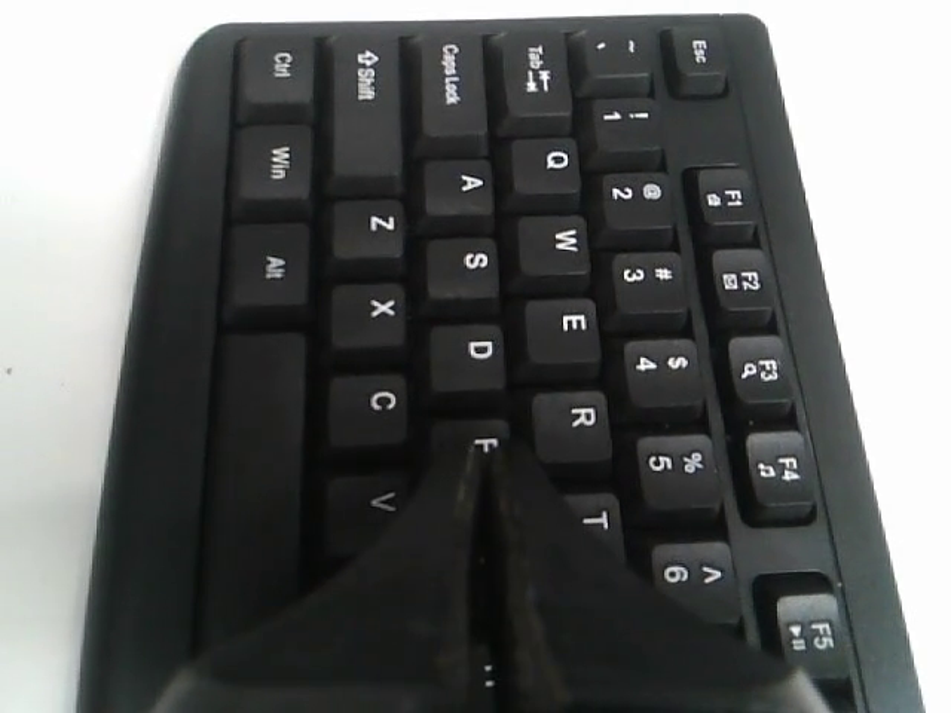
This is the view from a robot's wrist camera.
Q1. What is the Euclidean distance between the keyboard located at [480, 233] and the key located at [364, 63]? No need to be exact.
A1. 5 cm

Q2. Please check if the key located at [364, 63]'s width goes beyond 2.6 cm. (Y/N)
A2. N

